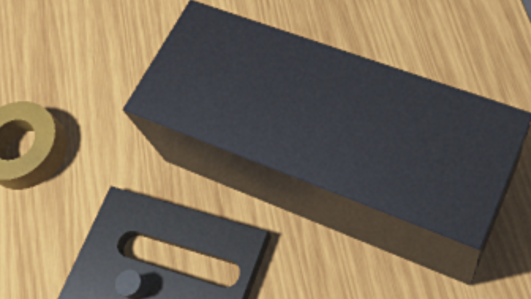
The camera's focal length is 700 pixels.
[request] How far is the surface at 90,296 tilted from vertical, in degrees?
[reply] 90
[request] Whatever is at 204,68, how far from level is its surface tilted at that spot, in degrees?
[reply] 0
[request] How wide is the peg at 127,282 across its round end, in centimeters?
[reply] 1.6
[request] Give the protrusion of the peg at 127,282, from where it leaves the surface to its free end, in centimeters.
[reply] 1.5
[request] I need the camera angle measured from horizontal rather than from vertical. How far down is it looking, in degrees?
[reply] 63
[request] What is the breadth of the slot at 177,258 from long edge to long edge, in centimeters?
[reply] 1.8
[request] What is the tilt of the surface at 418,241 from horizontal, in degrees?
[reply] 90
